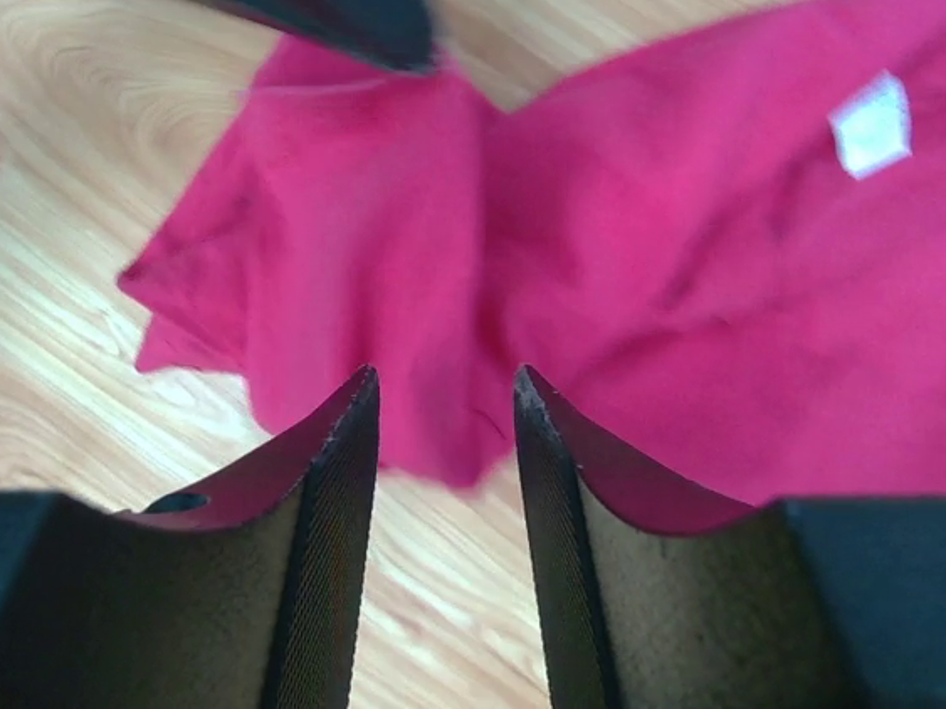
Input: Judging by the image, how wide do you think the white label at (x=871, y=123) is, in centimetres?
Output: 2.9 centimetres
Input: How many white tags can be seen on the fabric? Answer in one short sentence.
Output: There is one white tag on the fabric.
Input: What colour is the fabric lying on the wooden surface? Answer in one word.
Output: Pink
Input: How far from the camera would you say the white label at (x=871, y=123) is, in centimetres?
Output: 22.4 centimetres
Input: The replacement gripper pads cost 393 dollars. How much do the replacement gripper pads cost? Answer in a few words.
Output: 393 dollars
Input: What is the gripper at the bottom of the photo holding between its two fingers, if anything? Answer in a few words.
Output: Nothing, its fingers are apart
